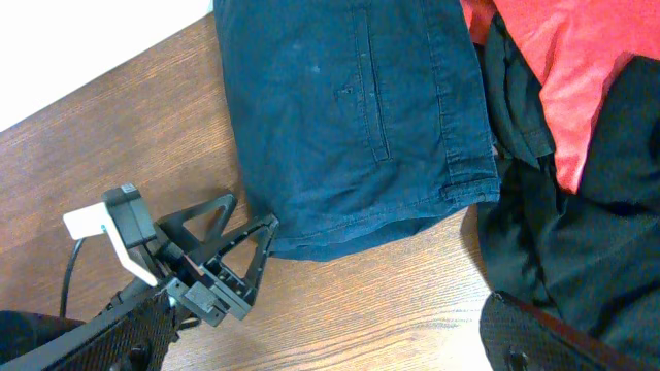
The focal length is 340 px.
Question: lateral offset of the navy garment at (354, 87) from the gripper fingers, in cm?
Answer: 2.3 centimeters to the right.

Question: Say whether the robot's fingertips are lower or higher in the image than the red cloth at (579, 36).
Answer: Lower.

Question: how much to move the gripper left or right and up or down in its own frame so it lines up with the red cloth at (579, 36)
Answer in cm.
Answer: 21.1 centimeters to the right, 6.9 centimeters up.

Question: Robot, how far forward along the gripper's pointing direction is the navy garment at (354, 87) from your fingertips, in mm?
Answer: 246 millimeters.

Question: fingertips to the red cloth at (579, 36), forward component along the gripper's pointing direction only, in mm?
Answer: 236 millimeters.

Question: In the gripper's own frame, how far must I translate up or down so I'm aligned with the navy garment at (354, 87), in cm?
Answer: 2.5 centimeters up.

